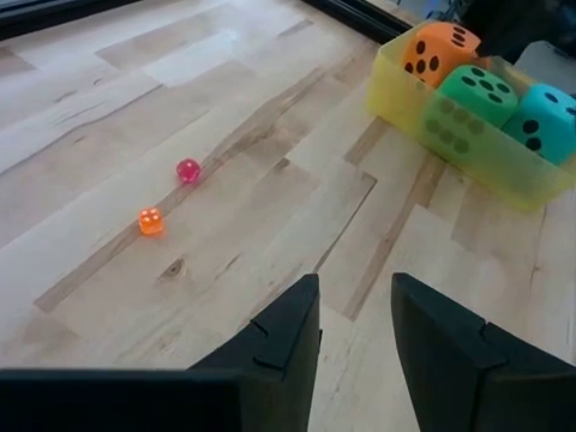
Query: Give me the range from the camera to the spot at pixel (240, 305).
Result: 274 mm
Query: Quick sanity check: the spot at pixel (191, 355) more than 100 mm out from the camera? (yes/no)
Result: yes
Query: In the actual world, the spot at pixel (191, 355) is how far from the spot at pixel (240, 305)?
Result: 46 mm
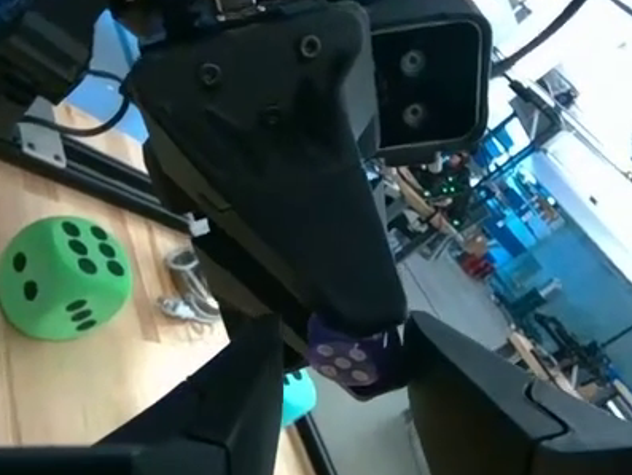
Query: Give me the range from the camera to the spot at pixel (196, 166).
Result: 114 mm
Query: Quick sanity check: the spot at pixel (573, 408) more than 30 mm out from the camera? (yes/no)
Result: yes
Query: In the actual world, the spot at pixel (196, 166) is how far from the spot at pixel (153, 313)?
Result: 494 mm
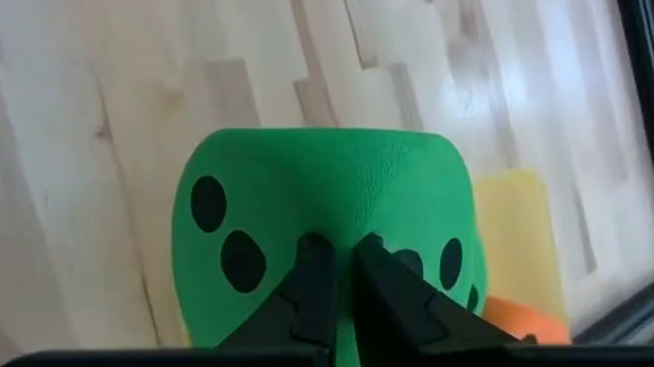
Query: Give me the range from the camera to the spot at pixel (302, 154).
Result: 114 mm
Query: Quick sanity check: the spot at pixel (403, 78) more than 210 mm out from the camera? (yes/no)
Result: yes
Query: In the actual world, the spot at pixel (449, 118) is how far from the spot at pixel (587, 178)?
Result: 188 mm
